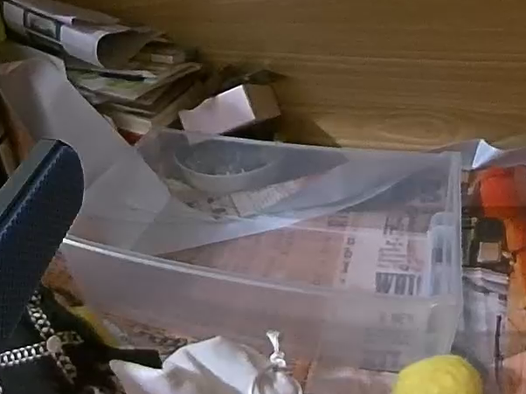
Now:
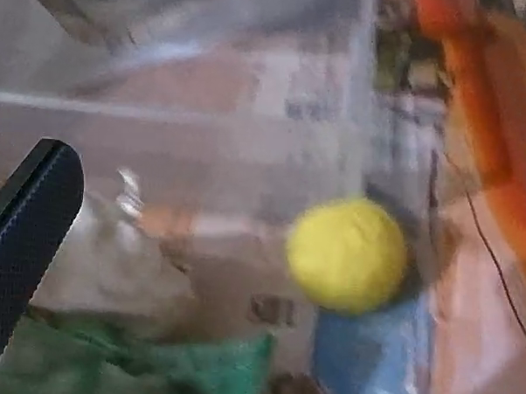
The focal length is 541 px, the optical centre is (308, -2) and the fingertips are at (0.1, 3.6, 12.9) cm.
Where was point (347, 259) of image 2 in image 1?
out of view
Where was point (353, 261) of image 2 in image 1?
out of view
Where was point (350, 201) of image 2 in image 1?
[440, 355]
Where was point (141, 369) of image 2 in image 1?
out of view
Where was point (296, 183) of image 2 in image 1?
[390, 340]
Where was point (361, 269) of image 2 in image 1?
out of view
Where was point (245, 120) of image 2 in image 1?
[342, 288]
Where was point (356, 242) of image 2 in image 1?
[449, 384]
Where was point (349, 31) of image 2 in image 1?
[432, 217]
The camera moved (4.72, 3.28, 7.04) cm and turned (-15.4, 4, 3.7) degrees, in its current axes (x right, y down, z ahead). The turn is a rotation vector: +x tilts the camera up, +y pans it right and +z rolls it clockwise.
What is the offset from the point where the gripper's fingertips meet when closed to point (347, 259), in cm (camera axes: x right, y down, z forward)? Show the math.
Match in image 1: out of view, so can't triangulate
Depth: about 19.0 cm
Right of the camera: about 1.5 cm
Down from the camera: about 10.0 cm
Offset = (right, down, depth) - fingertips = (1.5, 10.0, 19.0) - (0.1, 3.6, 12.9) = (1.4, 6.4, 6.1) cm
Between the fingers? no
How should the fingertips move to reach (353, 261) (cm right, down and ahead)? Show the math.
Match in image 1: out of view, so can't triangulate
Depth: about 19.0 cm
Right of the camera: about 1.7 cm
Down from the camera: about 10.2 cm
Offset = (right, down, depth) - fingertips = (1.7, 10.2, 19.0) - (0.1, 3.6, 12.9) = (1.6, 6.6, 6.1) cm
Between the fingers? no
